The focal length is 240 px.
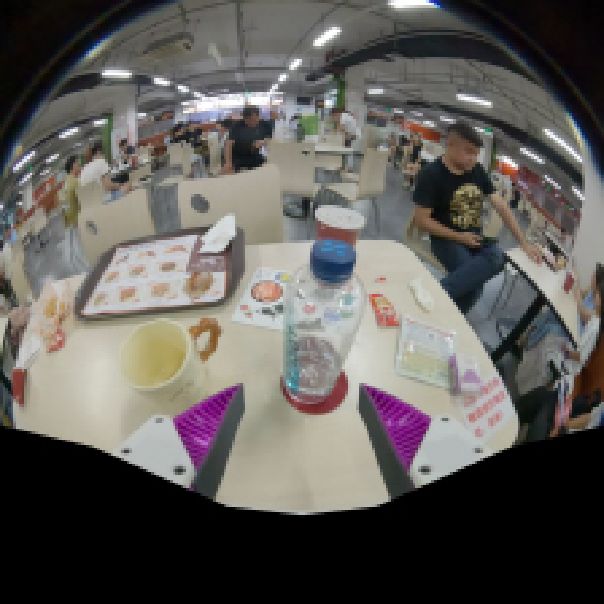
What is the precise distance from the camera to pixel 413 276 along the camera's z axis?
50.5 cm

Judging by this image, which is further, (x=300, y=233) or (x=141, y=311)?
(x=300, y=233)

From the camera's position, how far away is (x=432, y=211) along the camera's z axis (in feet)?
3.513

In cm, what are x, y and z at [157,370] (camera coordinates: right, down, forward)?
(-19.5, 9.4, 26.1)

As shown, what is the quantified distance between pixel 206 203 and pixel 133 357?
57.2cm

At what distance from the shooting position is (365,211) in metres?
2.604

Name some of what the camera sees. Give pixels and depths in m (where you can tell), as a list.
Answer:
- dark-rimmed tray (155, 273): 0.435 m
- clear cup (335, 249)
- yellow-green mug (160, 351): 0.256 m
- round pale table (381, 354): 0.347 m
- dark shirt (454, 206): 0.968 m
- clear plastic water bottle (316, 330)

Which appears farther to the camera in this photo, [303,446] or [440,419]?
[303,446]

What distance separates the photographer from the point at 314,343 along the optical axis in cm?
18.2

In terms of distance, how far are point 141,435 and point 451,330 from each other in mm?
481

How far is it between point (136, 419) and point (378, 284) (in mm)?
496

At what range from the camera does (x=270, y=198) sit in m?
0.729

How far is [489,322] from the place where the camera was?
1.479 metres

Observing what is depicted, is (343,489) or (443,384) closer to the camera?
(343,489)

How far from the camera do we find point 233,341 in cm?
34.6

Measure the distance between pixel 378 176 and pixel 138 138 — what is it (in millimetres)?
7067

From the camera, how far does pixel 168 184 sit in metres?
2.111

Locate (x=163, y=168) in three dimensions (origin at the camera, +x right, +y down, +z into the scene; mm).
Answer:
(-3471, -3271, 4333)
